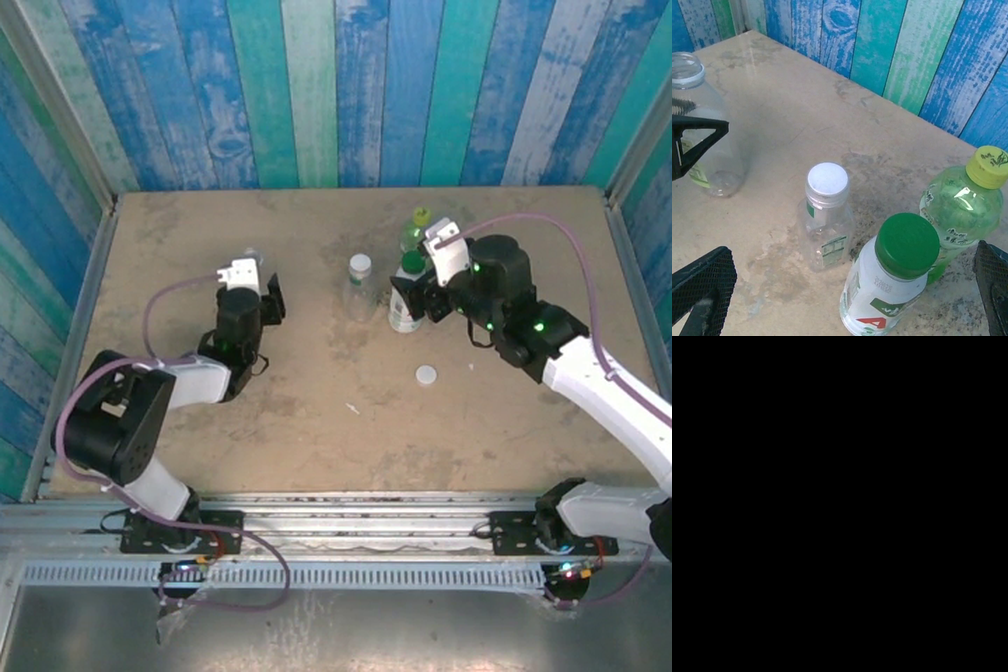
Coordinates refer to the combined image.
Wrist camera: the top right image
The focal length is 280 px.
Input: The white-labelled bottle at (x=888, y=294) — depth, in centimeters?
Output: 19.2 cm.
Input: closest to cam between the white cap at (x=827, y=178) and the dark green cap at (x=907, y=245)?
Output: The dark green cap.
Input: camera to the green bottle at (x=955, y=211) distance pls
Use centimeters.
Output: 22.4 cm.
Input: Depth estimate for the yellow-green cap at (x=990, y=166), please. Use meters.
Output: 0.198 m.
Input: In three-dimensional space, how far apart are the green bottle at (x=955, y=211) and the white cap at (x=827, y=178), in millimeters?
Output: 111 mm.
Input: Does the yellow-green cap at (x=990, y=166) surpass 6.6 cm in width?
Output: No.
